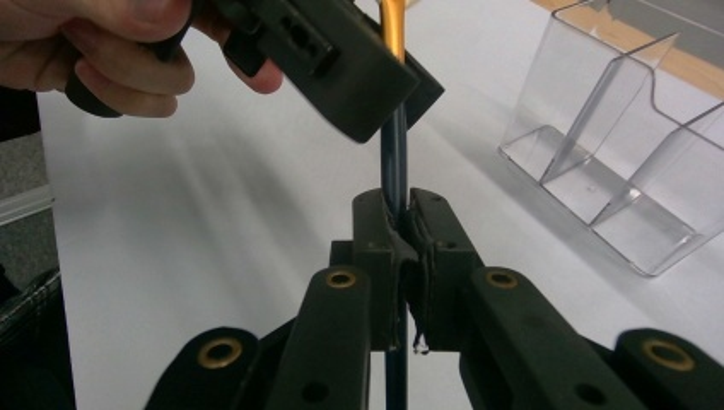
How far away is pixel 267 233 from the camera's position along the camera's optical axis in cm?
23.0

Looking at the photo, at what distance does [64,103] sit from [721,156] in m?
0.425

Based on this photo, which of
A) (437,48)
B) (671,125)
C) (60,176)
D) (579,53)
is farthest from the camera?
(437,48)

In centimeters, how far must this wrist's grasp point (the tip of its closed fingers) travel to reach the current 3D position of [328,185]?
14.8

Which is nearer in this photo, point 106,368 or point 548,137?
point 106,368

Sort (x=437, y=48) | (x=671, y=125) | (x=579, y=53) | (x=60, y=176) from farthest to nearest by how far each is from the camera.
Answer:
(x=437, y=48), (x=60, y=176), (x=579, y=53), (x=671, y=125)

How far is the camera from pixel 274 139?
0.925ft

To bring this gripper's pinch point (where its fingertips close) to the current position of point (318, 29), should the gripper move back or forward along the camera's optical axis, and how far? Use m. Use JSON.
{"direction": "back", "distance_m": 0.020}

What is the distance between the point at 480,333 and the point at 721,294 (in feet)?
0.768

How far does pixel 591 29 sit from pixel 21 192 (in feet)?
4.936

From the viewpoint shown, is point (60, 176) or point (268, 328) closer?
point (268, 328)

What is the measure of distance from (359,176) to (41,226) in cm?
125.5

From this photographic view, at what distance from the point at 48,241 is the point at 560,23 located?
1335mm

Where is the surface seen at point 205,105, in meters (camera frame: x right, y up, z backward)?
(-0.128, 0.082, -0.304)

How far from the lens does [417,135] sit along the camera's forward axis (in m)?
0.287

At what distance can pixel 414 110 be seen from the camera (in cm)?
12.7

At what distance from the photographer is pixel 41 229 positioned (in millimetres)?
1079

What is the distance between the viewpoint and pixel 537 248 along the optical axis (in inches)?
8.95

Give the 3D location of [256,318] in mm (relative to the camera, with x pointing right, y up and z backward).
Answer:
(-56, -61, -197)

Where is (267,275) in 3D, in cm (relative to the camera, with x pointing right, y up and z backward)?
(-5.4, -4.1, -21.3)

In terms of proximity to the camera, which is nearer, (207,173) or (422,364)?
(422,364)

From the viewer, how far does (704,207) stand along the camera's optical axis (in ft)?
0.566

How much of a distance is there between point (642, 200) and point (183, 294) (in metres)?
0.254

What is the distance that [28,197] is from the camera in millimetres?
1131

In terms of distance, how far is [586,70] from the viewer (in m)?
0.192

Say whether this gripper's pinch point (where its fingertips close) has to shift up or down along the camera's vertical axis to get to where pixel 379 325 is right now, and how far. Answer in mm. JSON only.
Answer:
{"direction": "down", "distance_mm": 18}

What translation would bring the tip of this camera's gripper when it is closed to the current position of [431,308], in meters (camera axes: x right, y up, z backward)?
(0.005, -0.015, 0.036)
